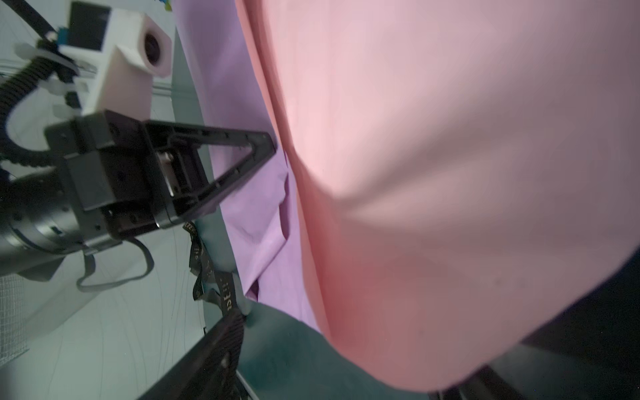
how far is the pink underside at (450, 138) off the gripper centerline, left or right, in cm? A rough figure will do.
4 to the right
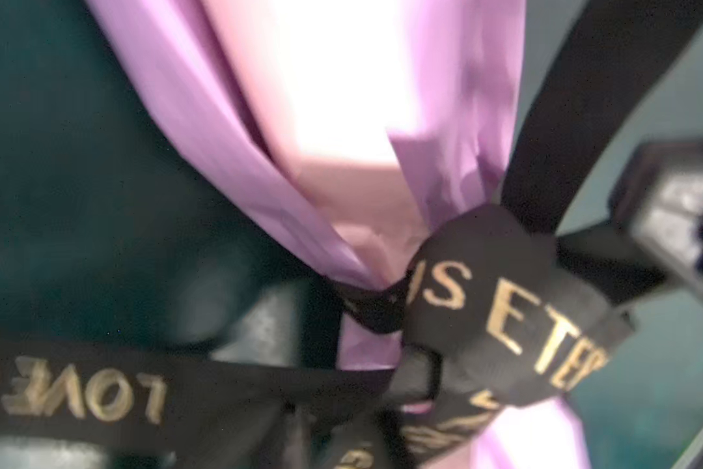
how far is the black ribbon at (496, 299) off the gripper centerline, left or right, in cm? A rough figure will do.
3 to the right
